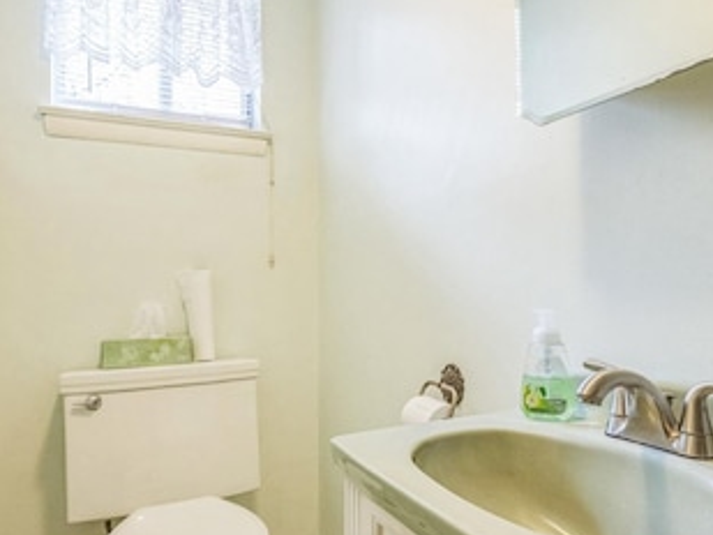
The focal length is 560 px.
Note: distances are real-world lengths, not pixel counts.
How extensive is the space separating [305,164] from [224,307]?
595mm

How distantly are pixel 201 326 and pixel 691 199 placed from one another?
1.47 m

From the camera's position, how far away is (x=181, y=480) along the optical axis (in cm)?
170

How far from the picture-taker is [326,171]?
202 cm

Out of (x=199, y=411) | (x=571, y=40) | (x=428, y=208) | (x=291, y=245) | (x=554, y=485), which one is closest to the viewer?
(x=554, y=485)

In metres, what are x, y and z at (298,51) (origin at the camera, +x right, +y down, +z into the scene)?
(-0.20, -0.79, 2.12)

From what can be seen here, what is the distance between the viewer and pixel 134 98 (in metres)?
1.93

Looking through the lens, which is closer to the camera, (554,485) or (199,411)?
(554,485)

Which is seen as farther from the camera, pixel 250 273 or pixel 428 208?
pixel 250 273

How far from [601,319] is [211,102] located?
1.59 metres

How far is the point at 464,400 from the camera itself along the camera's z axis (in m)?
1.24

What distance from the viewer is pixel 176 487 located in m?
1.69

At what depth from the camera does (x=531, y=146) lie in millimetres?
1056

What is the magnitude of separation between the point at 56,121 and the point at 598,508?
180 cm

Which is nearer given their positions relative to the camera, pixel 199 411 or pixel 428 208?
pixel 428 208

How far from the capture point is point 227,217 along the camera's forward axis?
197cm

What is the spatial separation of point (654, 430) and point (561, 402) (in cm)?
16

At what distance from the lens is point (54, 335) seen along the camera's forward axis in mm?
1781

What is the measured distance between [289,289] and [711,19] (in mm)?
1562

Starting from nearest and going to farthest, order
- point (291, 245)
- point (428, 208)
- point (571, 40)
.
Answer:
point (571, 40), point (428, 208), point (291, 245)

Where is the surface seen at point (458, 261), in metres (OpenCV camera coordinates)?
(0.24, -0.01, 1.27)

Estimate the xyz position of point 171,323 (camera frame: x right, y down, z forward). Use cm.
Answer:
(-59, 19, 188)

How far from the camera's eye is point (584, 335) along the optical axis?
93 cm
